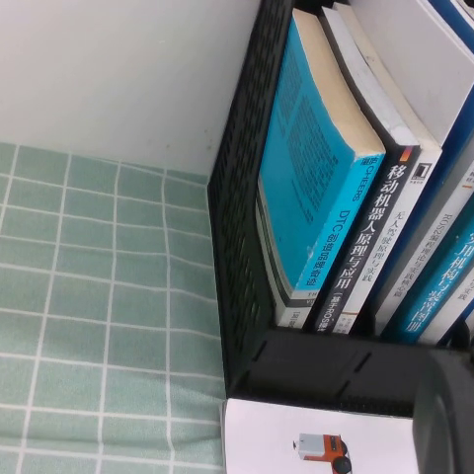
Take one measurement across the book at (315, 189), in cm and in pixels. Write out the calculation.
True size ≈ 17.7 cm
Edge pixels: (288, 325), (340, 71)
Size in pixels = √((340 − 288)² + (325 − 71)²) = 259 px
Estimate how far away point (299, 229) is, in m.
0.39
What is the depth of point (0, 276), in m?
0.52
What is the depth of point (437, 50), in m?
0.34
